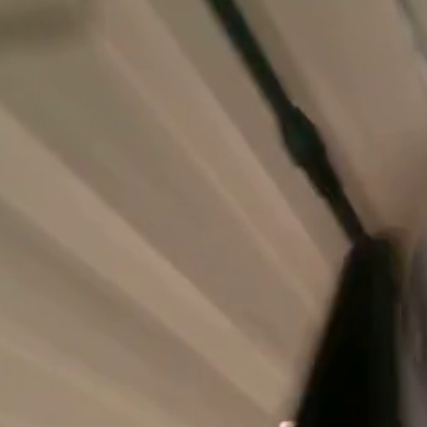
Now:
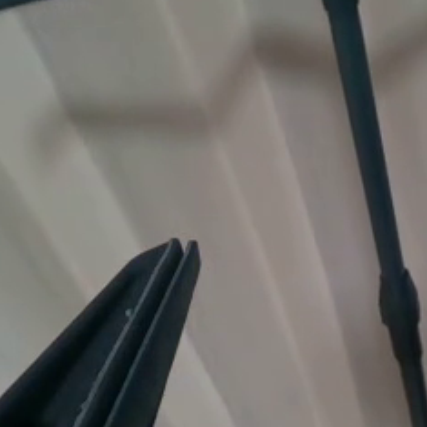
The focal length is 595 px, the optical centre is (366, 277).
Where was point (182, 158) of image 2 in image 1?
[65, 60]
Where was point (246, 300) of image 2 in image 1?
[184, 185]
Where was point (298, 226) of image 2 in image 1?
[203, 97]
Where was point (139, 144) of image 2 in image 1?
[15, 57]
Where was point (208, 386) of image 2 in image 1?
[178, 273]
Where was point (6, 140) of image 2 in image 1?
out of view
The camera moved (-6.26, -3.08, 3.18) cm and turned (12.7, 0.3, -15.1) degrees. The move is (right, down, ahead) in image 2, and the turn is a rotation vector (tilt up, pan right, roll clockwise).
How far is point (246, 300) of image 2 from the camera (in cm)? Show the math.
Same point in image 1: (184, 185)
Lens distortion: small
With the camera's turn undone = (184, 185) rotated by (-12.7, -0.3, 15.1) degrees = (197, 272)
Parallax in x = 197 - 246 = -49 px
Pixels from centre = 197 - 366 = -169 px
Depth = (focal length * move right - pixels from centre * move ahead) / parallax = (595 * (-6.26) - (-169) * 3.18) / (-49) = (-3724.7 - (-537.42)) / (-49) = -3187.28 / (-49) = 65.0 cm
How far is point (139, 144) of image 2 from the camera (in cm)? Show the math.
Same point in image 1: (15, 57)
Lens distortion: small
With the camera's turn undone = (15, 57) rotated by (-12.7, -0.3, 15.1) degrees = (83, 119)
Parallax in x = 83 - 139 = -56 px
Pixels from centre = 83 - 366 = -283 px
Depth = (focal length * move right - pixels from centre * move ahead) / parallax = (595 * (-6.26) - (-283) * 3.18) / (-56) = (-3724.7 - (-899.94)) / (-56) = -2824.76 / (-56) = 50.4 cm
